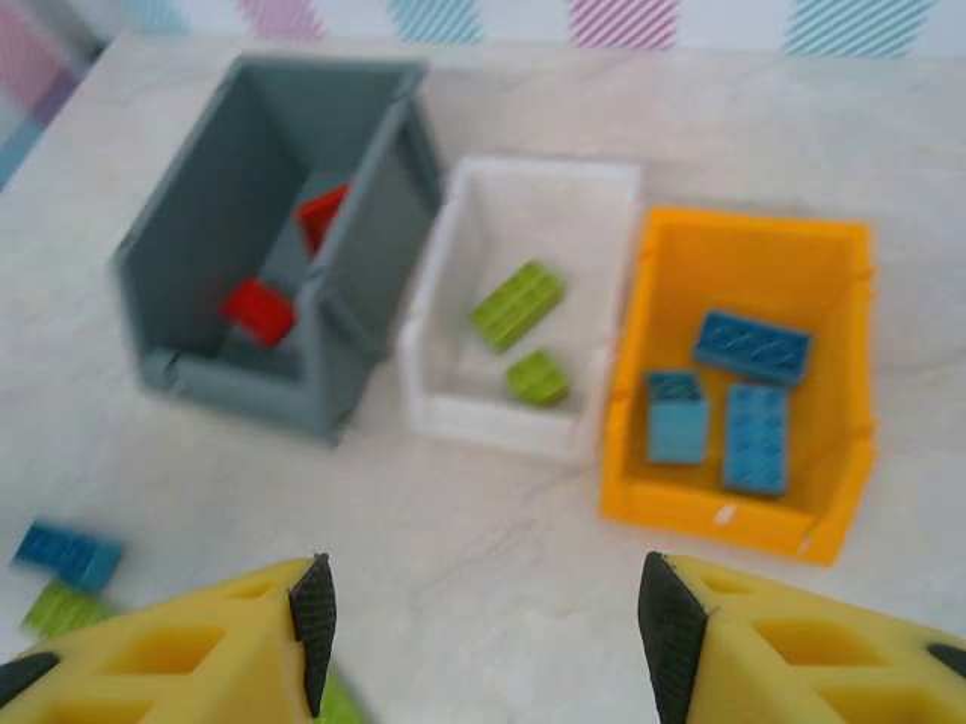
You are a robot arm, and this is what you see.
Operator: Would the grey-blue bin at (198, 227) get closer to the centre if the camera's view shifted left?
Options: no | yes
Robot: yes
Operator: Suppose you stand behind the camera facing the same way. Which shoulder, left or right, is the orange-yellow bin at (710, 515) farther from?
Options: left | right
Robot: left
